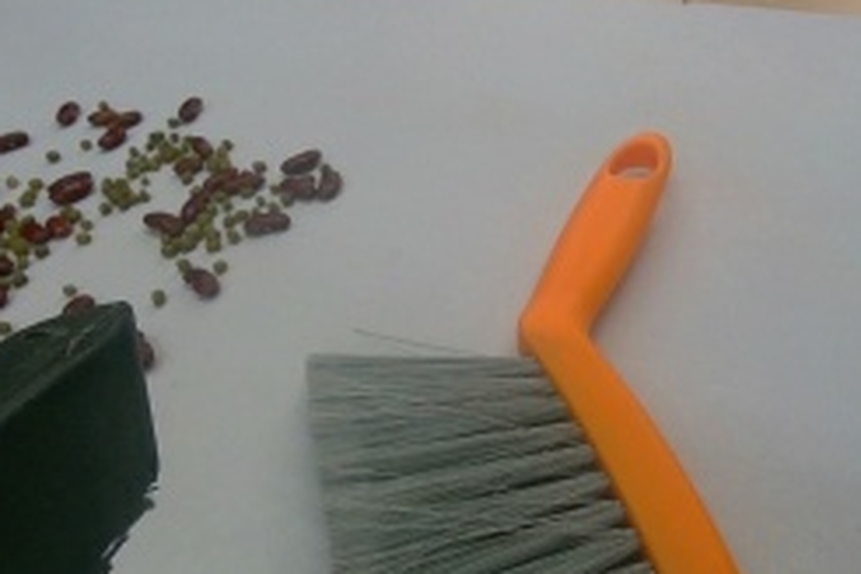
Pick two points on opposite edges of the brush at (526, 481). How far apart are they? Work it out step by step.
True size ~ 8.0 cm
Edge pixels: (332, 524), (670, 450)
Size in pixels = sqrt((670 - 332)**2 + (524 - 450)**2) = 346 px
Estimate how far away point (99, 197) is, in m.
0.298
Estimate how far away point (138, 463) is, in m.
0.080
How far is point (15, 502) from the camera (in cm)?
6.3
